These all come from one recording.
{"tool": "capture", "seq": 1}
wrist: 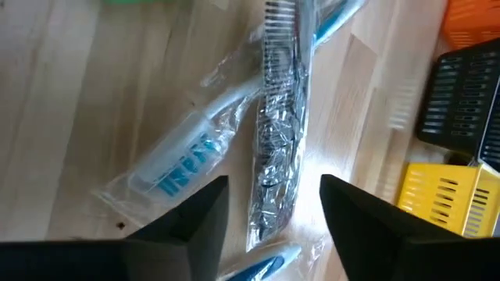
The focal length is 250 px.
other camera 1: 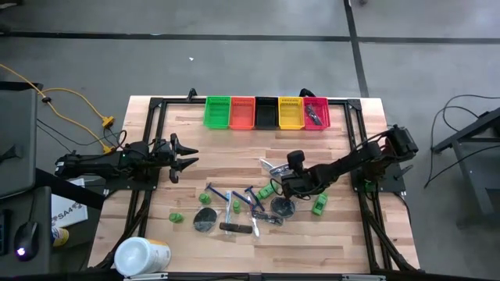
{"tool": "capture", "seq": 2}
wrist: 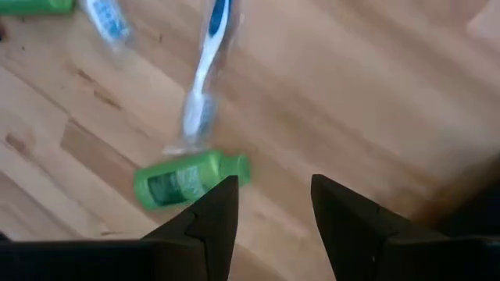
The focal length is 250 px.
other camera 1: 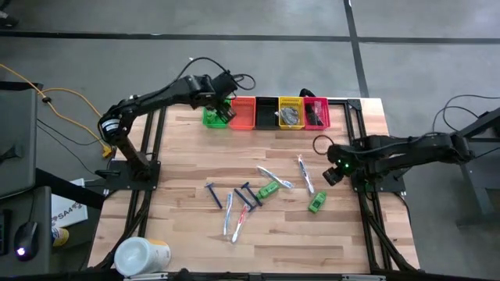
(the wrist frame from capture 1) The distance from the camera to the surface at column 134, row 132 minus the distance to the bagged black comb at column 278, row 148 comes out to -1.0 inches.
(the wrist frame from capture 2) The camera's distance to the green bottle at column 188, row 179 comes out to 7.5 inches.
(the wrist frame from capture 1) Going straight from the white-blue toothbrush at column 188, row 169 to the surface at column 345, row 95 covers 4.8 inches.
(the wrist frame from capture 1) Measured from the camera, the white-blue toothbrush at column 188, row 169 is 4.0 inches away.
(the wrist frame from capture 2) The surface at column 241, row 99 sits 7.3 inches from the camera.
